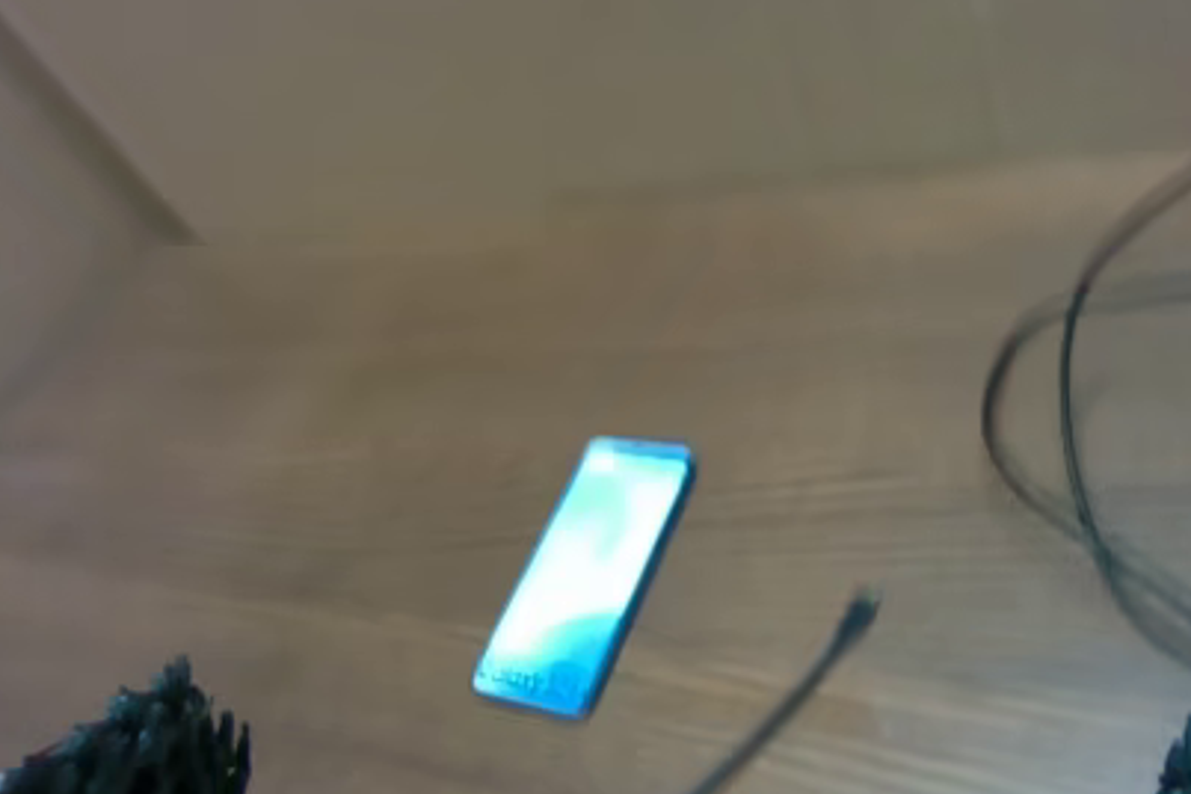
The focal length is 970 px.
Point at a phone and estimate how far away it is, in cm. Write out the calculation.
Pixel: (570, 608)
Opposite edges: (526, 707), (644, 442)
Size in pixels = √((644 − 526)² + (707 − 442)²) = 290 px
Physical size ≈ 16.9 cm
Distance from the camera = focal length × physical size / size in pixels = 970 × 16.9 / 290 = 56.5 cm
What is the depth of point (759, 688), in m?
0.456
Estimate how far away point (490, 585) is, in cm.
55.9
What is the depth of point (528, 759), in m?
0.472
